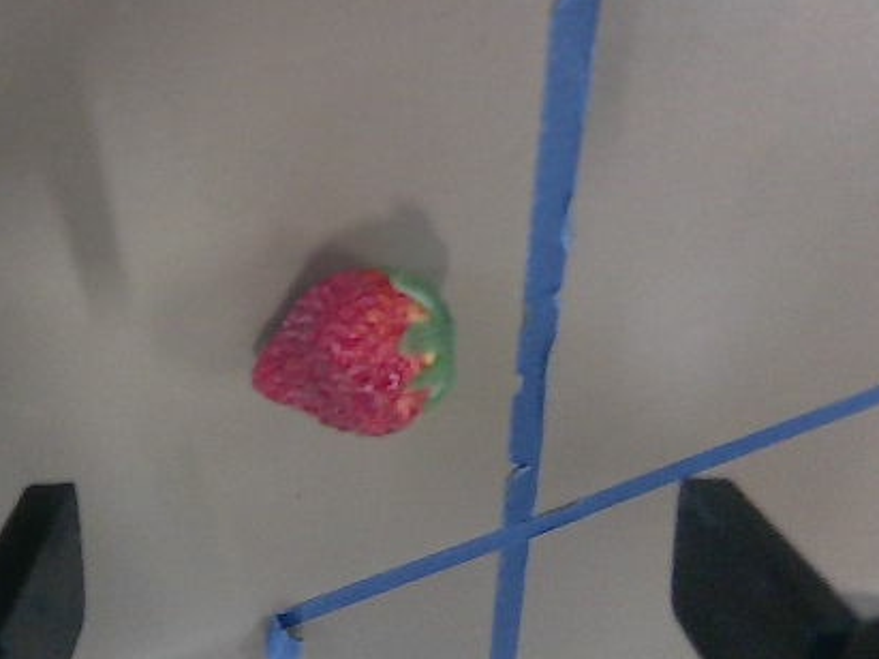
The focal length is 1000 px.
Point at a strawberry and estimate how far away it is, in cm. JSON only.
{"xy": [360, 351], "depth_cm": 17.5}
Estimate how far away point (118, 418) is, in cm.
19.7
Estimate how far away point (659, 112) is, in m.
0.197
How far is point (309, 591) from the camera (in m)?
0.257
